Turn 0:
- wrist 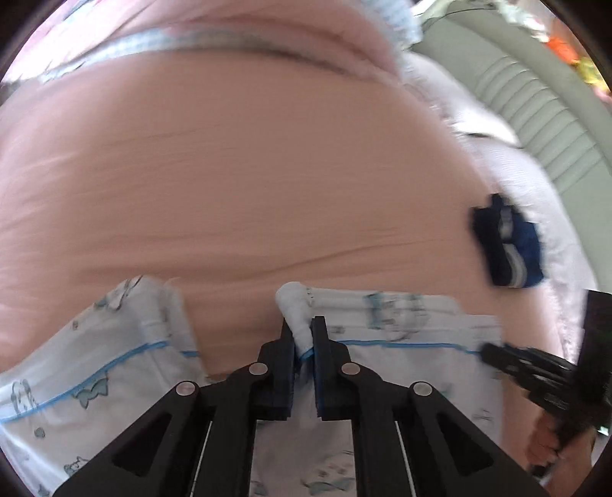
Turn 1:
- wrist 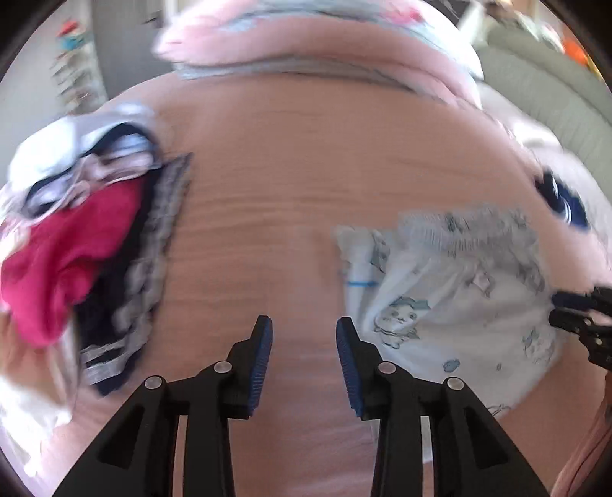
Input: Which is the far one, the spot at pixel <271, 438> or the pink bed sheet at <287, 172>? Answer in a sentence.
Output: Out of the spot at pixel <271, 438> and the pink bed sheet at <287, 172>, the one further from the camera is the pink bed sheet at <287, 172>.
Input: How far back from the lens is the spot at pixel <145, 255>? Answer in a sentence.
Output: The camera's distance to the spot at pixel <145, 255> comes out to 5.9 in.
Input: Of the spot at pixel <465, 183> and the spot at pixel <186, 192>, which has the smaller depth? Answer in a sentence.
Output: Looking at the spot at pixel <465, 183> and the spot at pixel <186, 192>, what sits nearer the lens is the spot at pixel <186, 192>.
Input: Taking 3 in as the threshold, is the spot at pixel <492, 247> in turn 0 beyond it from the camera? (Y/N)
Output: Y
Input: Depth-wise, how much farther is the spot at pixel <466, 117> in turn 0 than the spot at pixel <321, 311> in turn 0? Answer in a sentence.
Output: The difference in camera distance, the spot at pixel <466, 117> in turn 0 minus the spot at pixel <321, 311> in turn 0, is 10.3 in.
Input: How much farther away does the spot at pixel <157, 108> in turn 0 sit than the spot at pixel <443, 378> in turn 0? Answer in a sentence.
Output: The depth of the spot at pixel <157, 108> in turn 0 minus the depth of the spot at pixel <443, 378> in turn 0 comes out to 1.5 in.
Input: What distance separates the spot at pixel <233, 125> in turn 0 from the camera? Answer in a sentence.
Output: The spot at pixel <233, 125> in turn 0 is at a depth of 7.5 in.
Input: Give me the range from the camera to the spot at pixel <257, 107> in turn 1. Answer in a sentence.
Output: The depth of the spot at pixel <257, 107> in turn 1 is 13.1 in.
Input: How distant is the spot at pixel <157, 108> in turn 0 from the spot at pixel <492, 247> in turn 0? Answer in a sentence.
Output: In the real scene, the spot at pixel <492, 247> in turn 0 and the spot at pixel <157, 108> in turn 0 are separated by 15.9 in, point to point.
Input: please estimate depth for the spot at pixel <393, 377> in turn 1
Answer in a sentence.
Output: The spot at pixel <393, 377> in turn 1 is at a depth of 2.7 in.
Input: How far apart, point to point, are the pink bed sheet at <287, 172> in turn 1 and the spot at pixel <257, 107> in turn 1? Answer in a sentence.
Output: Between the pink bed sheet at <287, 172> in turn 1 and the spot at pixel <257, 107> in turn 1, the distance is 8.3 in.
